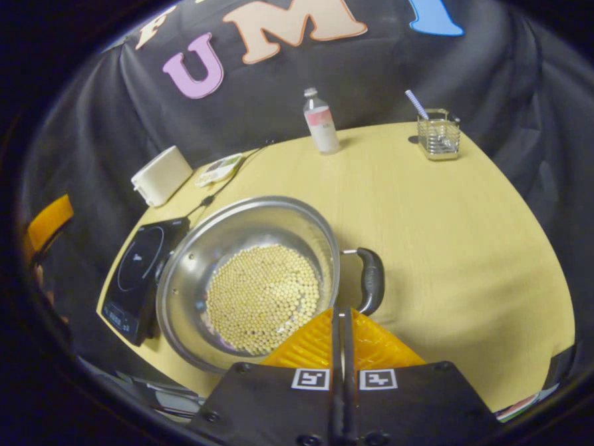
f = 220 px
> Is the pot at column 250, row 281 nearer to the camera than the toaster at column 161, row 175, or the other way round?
The pot
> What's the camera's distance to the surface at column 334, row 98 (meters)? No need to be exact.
About 0.55 meters
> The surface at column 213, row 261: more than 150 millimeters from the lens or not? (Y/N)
Y
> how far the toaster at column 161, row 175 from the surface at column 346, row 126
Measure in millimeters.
About 680 millimeters
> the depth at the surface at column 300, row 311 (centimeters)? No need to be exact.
About 26 centimeters
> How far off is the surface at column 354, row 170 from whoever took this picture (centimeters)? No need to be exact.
About 44 centimeters
